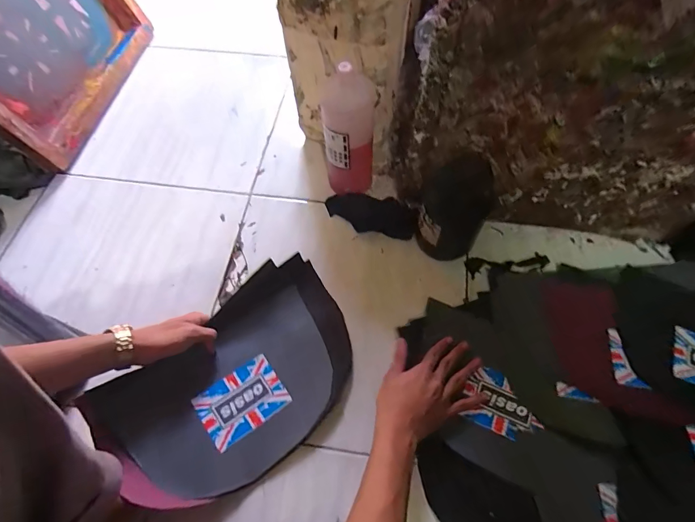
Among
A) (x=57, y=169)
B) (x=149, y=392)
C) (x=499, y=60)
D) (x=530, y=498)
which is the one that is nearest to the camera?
(x=499, y=60)

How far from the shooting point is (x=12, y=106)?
2.316 ft

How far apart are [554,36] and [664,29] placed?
8.9 centimetres

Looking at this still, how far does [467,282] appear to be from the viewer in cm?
61.6

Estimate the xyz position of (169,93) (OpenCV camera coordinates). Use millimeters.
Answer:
(-410, -385, 872)

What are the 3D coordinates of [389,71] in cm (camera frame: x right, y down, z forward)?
(6.6, -29.8, 59.6)

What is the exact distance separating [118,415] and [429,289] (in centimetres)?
47.7

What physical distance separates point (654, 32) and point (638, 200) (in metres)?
0.286

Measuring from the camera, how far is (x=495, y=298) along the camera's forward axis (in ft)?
1.970

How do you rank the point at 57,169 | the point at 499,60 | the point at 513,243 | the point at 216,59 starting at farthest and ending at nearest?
the point at 216,59
the point at 57,169
the point at 513,243
the point at 499,60

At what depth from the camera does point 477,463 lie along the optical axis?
0.498 meters

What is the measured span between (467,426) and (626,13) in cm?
48.8

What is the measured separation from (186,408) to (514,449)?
452 mm

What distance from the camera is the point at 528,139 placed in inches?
19.44

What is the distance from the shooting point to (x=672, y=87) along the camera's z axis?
0.393m

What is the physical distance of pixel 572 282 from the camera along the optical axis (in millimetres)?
604

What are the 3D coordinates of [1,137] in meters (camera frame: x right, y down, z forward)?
(-0.627, -0.225, 0.688)

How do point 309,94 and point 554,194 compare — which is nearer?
point 554,194

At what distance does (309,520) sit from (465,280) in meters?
0.407

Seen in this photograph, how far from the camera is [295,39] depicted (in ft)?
1.879

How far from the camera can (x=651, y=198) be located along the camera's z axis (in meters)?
0.553

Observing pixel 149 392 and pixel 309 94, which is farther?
pixel 309 94
